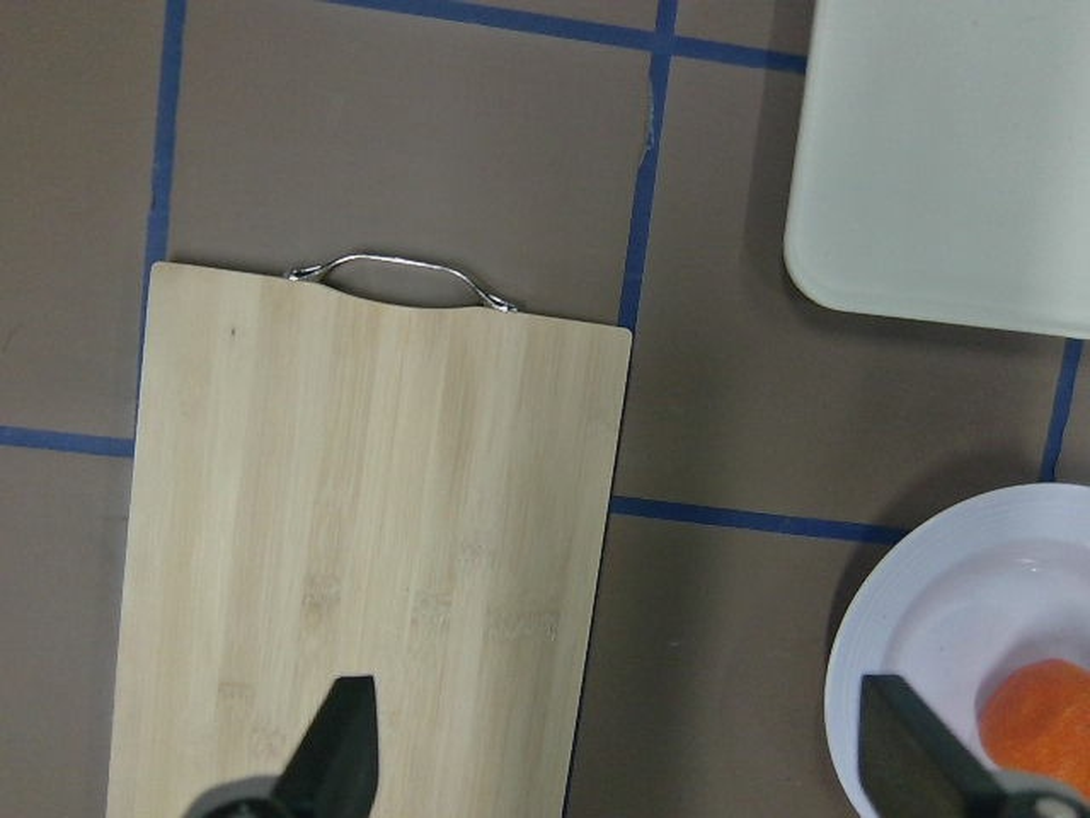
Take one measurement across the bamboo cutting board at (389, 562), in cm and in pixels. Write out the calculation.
Actual size ≈ 24.0 cm
Endpoints: (128, 539), (594, 580)
Apparent size = √((594 − 128)² + (580 − 539)²) = 468 px
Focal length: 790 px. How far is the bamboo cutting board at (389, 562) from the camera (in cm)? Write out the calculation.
Distance = focal length × actual size ÷ apparent size = 790 × 24.0 ÷ 468 = 40.5 cm
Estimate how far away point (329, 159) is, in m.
0.393
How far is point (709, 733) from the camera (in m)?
0.435
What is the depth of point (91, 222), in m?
0.392
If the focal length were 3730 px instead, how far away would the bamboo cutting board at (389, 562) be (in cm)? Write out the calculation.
Distance = focal length × actual size ÷ apparent size = 3730 × 24.0 ÷ 468 = 191.3 cm
